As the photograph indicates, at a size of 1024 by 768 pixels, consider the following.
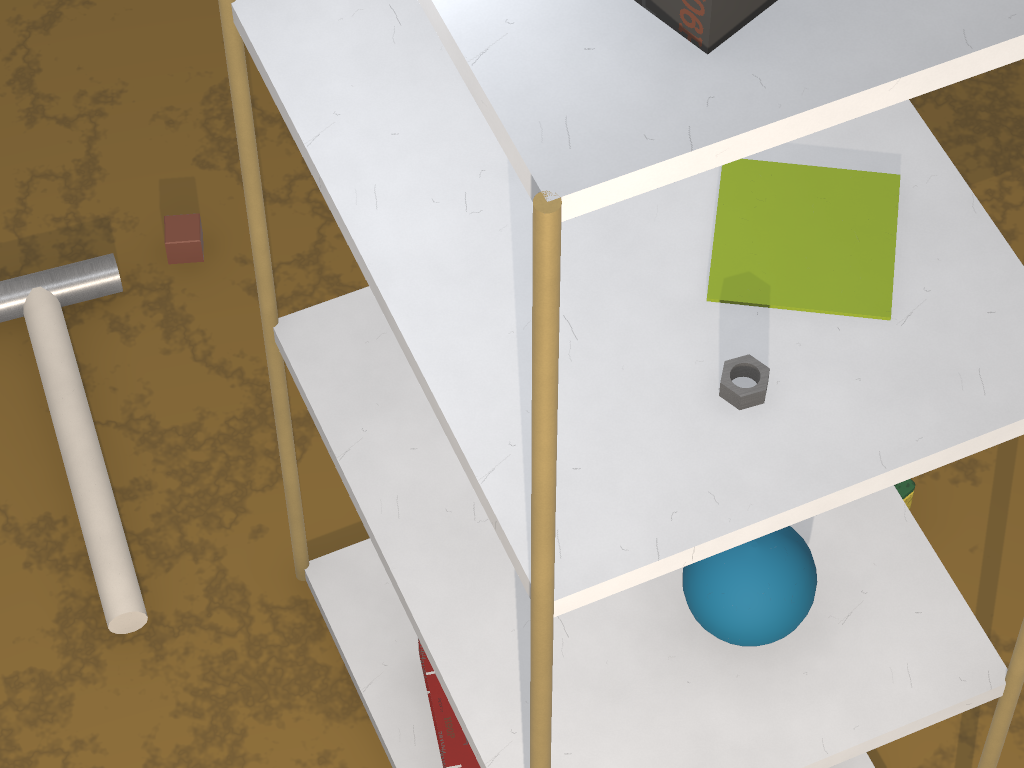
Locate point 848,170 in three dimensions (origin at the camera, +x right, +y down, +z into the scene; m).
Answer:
(0.149, -0.095, 1.202)

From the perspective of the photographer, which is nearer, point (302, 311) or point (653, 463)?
point (653, 463)

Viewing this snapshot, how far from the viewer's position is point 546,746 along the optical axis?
1.173m

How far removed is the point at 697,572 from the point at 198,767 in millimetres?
431

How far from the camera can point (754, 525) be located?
1.103 metres

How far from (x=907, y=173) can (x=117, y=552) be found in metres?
0.668

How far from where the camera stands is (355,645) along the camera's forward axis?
5.442ft

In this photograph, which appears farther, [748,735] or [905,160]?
[748,735]

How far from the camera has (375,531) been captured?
4.601 ft

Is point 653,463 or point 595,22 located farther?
point 653,463

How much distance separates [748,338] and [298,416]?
663 millimetres

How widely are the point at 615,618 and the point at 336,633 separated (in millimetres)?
334

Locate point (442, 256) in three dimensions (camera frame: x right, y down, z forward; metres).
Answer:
(-0.030, -0.055, 1.179)

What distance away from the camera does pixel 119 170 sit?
1.887 m

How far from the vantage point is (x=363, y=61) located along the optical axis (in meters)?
1.242

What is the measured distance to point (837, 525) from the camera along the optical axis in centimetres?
140.4

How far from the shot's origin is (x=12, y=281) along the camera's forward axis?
1.801 metres
